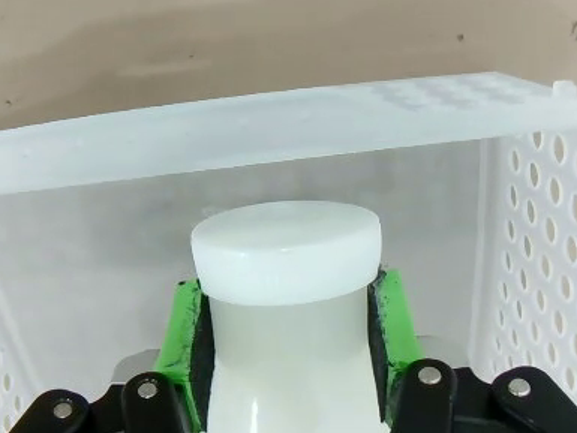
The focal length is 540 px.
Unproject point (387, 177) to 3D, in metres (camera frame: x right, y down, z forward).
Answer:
(0.032, -0.012, 0.172)

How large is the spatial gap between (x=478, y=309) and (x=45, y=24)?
0.180m

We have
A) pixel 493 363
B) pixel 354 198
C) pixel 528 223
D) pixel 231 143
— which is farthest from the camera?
pixel 493 363

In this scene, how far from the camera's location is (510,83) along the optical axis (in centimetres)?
15.2

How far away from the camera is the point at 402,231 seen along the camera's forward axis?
18.1 cm

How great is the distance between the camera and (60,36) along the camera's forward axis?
0.148m

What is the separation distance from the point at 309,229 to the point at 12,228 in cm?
11.0

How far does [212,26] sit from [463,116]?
88 mm

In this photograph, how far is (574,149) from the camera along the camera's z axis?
0.399 ft

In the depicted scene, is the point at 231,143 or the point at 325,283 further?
the point at 325,283

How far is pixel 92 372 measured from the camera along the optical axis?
204mm

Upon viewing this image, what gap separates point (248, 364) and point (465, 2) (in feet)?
0.397

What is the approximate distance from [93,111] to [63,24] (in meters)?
0.029

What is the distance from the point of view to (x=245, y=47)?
6.00 inches

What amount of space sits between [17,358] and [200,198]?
0.108m

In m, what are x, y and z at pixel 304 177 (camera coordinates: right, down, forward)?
(0.005, -0.012, 0.171)

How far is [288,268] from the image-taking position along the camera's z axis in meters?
0.129

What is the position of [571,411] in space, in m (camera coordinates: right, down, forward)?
(0.054, 0.038, 0.090)

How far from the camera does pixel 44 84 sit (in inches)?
6.06

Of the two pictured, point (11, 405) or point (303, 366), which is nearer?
point (303, 366)

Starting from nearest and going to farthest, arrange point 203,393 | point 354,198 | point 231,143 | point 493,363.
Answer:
point 231,143 < point 203,393 < point 354,198 < point 493,363

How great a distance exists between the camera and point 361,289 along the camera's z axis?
0.455ft
